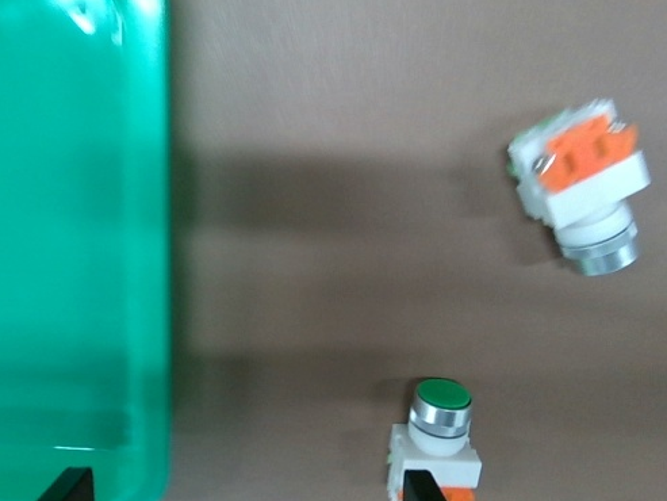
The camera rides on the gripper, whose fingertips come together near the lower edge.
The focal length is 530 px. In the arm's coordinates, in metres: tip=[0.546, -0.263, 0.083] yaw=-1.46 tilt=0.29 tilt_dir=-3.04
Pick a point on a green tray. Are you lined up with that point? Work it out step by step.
Green tray: at (6, 76)
Where the gripper would land: (260, 345)
Error right in the picture ≈ -0.098 m
Error up in the picture ≈ 0.121 m
Picture right, in the arm's axes = (cos(yaw), sin(yaw)) = (cos(-1.46), sin(-1.46)) = (0.111, -0.994)
Picture up, in the arm's axes = (-sin(yaw), cos(yaw)) = (0.994, 0.111)
Move = error right × picture right + error up × picture up = -0.098 × (0.111, -0.994) + 0.121 × (0.994, 0.111) = (0.109, 0.111) m
Target = tip + move = (0.546, -0.263) + (0.109, 0.111) = (0.655, -0.152) m
Distance to move = √(0.109² + 0.111²) = 0.156 m
Lined up (within 0.02 m)? 0.156 ≥ 0.02, so no
